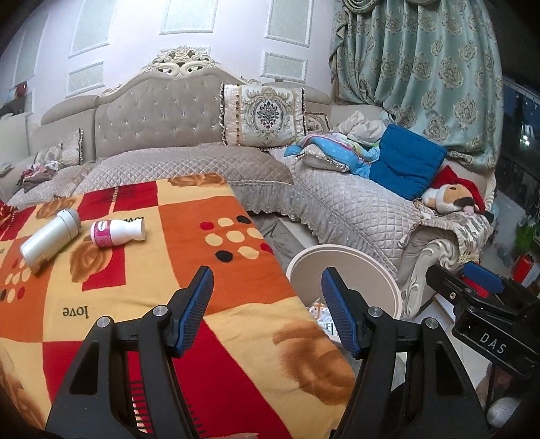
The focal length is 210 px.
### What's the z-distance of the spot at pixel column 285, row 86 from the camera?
Approximately 153.8 cm.

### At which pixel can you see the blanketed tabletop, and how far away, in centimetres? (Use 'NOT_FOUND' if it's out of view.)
column 189, row 243, 34.7 cm

